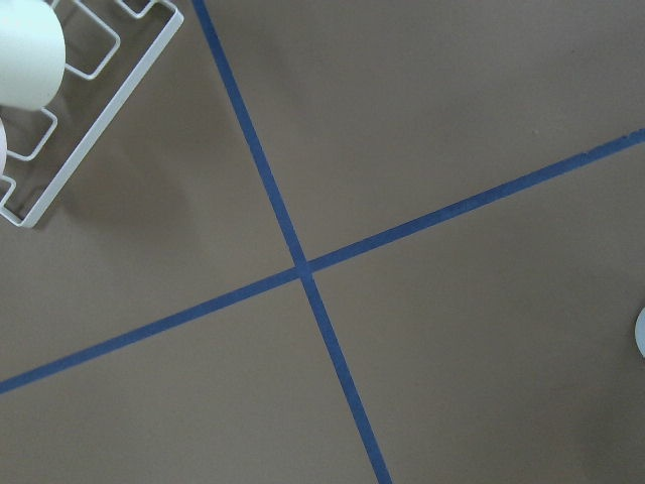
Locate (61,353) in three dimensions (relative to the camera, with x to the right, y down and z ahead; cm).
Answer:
(-21.7, 9.0, 38.9)

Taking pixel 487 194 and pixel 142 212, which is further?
pixel 142 212

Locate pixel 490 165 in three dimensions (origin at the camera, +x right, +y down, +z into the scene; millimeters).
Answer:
(129, -61, 362)

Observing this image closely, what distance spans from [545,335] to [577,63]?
0.689 ft

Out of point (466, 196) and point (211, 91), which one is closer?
point (466, 196)

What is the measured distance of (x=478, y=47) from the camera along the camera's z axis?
1.208ft

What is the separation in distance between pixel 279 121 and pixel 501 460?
31.3cm

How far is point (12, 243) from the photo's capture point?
0.399 meters

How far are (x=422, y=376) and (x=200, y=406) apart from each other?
0.178 metres

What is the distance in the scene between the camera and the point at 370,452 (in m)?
0.360

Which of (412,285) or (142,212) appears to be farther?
(142,212)

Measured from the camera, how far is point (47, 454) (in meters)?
0.386

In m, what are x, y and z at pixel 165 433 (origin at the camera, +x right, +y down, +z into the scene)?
(-0.126, 0.152, 0.377)

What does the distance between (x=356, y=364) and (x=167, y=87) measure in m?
0.275

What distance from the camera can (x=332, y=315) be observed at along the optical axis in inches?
14.50

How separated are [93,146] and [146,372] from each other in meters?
0.194

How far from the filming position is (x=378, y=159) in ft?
1.217

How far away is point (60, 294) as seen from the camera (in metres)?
0.392

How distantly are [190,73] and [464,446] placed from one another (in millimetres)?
368

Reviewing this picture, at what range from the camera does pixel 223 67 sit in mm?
388

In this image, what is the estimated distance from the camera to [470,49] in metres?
0.369
